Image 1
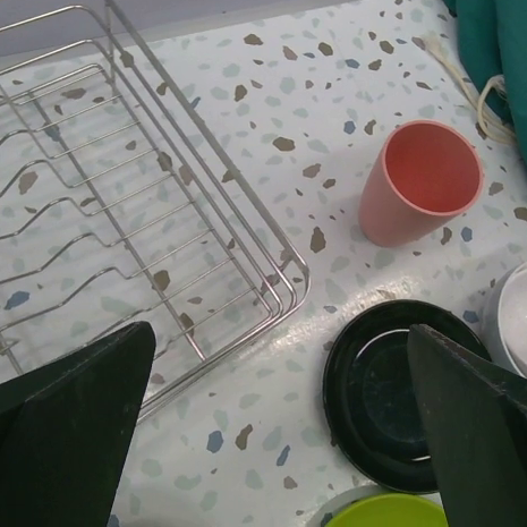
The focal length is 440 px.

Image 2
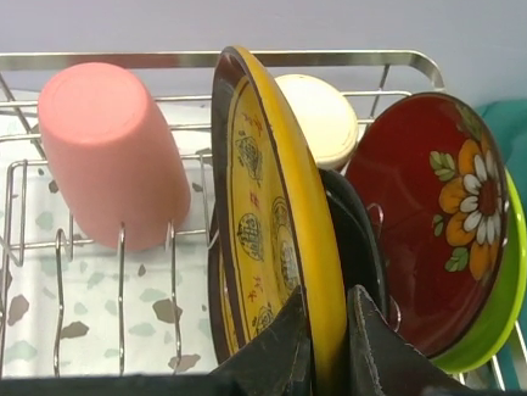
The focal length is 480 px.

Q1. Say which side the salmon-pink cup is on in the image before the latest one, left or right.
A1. right

